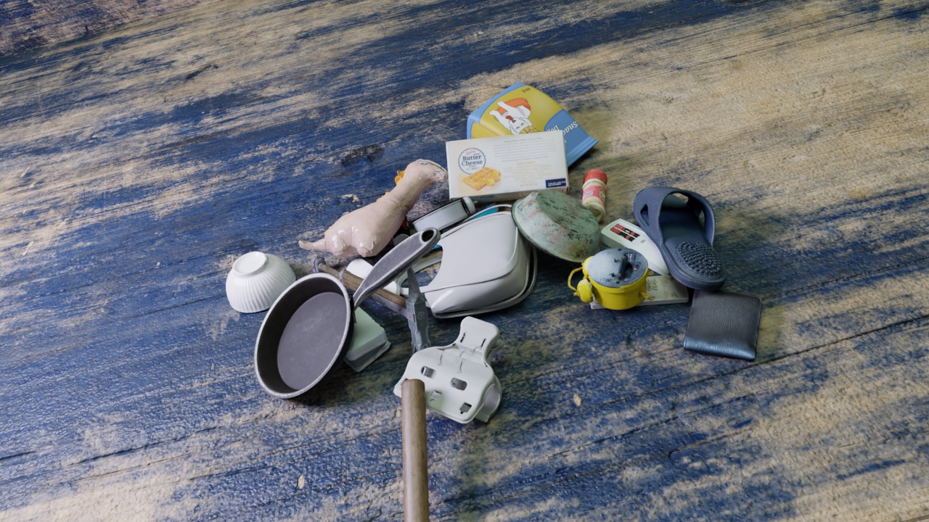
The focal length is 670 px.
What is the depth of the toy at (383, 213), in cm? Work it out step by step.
Edges: (313, 250), (438, 163)
Physical span ≈ 26.7 cm
Apparent span = √((438 - 313)² + (250 - 163)²) = 152 px
Depth = focal length × physical span / apparent span = 670 × 26.7 / 152 = 117.7 cm
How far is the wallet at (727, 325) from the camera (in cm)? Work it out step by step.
Edges: (688, 319), (759, 329)
Physical span ≈ 9.4 cm
Apparent span = √((759 - 688)² + (329 - 319)²) = 72 px
Depth = focal length × physical span / apparent span = 670 × 9.4 / 72 = 87.5 cm
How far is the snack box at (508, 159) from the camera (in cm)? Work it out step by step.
Edges: (447, 175), (567, 163)
Physical span ≈ 21.2 cm
Apparent span = √((567 - 447)² + (175 - 163)²) = 121 px
Depth = focal length × physical span / apparent span = 670 × 21.2 / 121 = 117.4 cm
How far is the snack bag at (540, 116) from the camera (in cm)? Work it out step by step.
Edges: (473, 110), (596, 144)
Physical span ≈ 24.2 cm
Apparent span = √((596 - 473)² + (144 - 110)²) = 128 px
Depth = focal length × physical span / apparent span = 670 × 24.2 / 128 = 126.7 cm
